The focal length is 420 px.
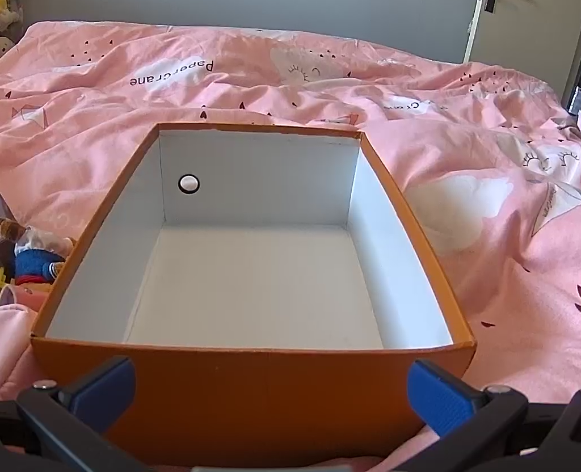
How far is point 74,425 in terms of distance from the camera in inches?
2.58

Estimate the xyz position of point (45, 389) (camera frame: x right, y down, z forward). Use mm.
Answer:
(-55, 34, 78)

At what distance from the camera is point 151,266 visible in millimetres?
391

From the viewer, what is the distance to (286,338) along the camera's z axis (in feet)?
1.125

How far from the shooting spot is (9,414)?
69 millimetres

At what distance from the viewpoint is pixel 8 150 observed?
0.458 meters

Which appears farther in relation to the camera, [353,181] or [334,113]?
[334,113]

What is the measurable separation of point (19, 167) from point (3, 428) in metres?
0.481

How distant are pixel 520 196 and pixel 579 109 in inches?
63.40

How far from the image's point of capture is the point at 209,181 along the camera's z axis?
43.8cm

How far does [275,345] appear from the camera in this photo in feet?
1.094

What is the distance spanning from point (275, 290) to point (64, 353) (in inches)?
9.63

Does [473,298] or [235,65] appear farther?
[235,65]

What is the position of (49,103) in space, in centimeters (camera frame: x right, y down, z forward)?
(-39.6, -22.7, 59.0)

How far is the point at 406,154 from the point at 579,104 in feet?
5.117

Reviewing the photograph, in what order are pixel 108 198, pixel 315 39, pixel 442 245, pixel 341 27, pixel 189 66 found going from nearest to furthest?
pixel 108 198 < pixel 442 245 < pixel 189 66 < pixel 315 39 < pixel 341 27

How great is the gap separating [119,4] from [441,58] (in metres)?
1.469

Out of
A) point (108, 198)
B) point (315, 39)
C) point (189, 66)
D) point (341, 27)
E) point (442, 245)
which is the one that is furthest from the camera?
point (341, 27)

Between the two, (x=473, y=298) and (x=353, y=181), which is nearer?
(x=473, y=298)

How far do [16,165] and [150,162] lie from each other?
0.780 feet

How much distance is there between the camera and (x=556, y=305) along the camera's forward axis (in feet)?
1.038

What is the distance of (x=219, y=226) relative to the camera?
0.453 metres

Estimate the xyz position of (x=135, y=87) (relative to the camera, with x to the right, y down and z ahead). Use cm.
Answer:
(-28.1, -27.8, 70.2)
